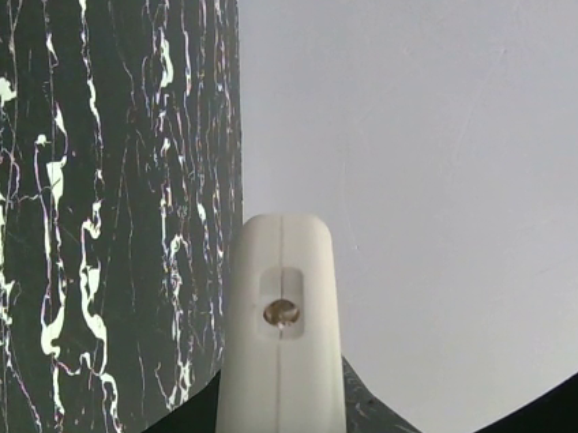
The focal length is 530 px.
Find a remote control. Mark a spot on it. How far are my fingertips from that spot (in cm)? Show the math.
Where the fingertips would meet: at (286, 361), depth ≈ 14.9 cm
Remote control: at (281, 356), depth ≈ 7.1 cm
Forward = object depth - fingertip depth = 7.1 - 14.9 = -7.8 cm
Right of the fingertips ≈ 0.0 cm
Down from the fingertips ≈ -1.1 cm
Straight-line distance = √(forward² + right² + down²) = √((-7.8)² + 0.0² + (-1.1)²) = 7.9 cm
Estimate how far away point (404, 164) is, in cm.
70.7
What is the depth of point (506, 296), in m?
0.72
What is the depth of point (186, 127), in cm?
45.0
